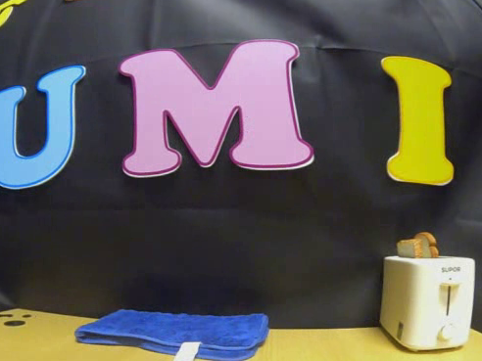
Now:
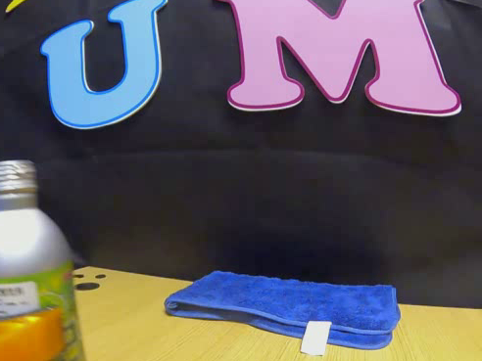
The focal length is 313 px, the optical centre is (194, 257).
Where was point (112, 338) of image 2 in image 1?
[29, 359]
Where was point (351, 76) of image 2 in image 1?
[219, 142]
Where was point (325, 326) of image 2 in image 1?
[195, 345]
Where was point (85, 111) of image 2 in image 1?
[14, 173]
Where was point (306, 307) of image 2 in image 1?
[185, 333]
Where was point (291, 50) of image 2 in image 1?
[173, 122]
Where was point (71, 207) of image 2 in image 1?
[1, 256]
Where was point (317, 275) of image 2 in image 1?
[202, 308]
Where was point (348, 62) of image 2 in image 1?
[218, 129]
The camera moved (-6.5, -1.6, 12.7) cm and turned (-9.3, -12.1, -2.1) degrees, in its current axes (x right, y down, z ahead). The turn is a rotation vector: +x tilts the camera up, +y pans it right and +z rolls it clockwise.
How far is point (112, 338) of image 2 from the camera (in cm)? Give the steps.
Match in image 1: (29, 359)
Lens distortion: too large to triangulate
Depth ≈ 39.9 cm
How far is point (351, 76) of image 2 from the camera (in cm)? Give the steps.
Match in image 1: (219, 142)
Lens distortion: too large to triangulate
Depth ≈ 34.9 cm
